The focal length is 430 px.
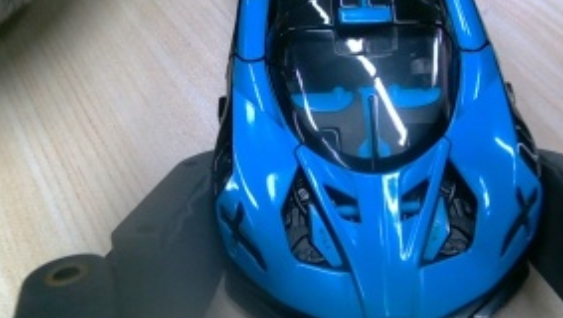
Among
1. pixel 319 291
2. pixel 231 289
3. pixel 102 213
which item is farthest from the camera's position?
pixel 102 213

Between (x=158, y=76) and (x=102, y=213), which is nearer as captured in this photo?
(x=102, y=213)

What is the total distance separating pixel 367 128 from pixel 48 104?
0.335 ft

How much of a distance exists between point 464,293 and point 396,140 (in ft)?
0.095

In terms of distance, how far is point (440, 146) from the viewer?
3.02 inches

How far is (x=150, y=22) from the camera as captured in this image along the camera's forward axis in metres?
0.149

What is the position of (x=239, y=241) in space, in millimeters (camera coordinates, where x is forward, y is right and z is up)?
(77, -7, -14)

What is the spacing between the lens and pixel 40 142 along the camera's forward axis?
130mm

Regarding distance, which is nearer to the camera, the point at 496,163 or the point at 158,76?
the point at 496,163

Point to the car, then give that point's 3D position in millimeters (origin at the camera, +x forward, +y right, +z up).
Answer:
(375, 144), at (78, 17, 3)

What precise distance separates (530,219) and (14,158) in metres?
0.130

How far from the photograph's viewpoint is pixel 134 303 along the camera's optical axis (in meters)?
0.066

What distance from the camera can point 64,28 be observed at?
153 millimetres

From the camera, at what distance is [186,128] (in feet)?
0.414

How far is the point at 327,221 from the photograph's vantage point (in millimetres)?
75

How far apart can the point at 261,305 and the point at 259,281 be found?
0.014 meters

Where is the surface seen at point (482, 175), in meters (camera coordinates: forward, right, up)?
(0.073, 0.036, -0.003)

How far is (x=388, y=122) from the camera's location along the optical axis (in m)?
0.079
